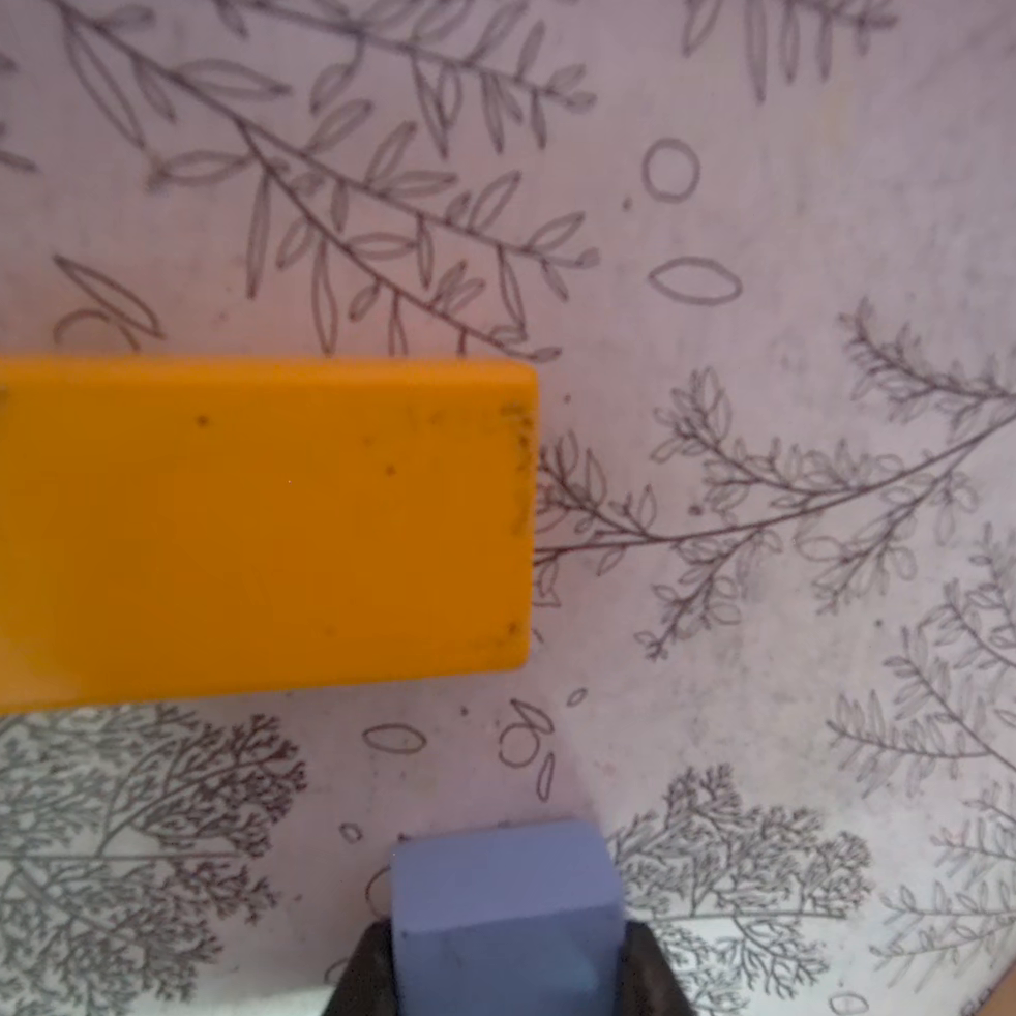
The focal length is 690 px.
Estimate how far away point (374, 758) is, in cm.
8.4
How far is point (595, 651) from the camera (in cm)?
8.7
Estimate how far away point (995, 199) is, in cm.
8.1
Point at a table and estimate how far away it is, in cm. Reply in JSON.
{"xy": [890, 180], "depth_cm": 7.7}
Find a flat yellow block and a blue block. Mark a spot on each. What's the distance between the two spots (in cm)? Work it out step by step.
Flat yellow block: at (31, 535), depth ≈ 5.8 cm
Blue block: at (504, 912), depth ≈ 8.0 cm
Difference in the image plane ≈ 5.6 cm
Depth difference = 8.0 − 5.8 = 2.2 cm
Total distance = √(difference in the image plane² + depth difference²) = √(5.6² + 2.2²) = 6.0 cm
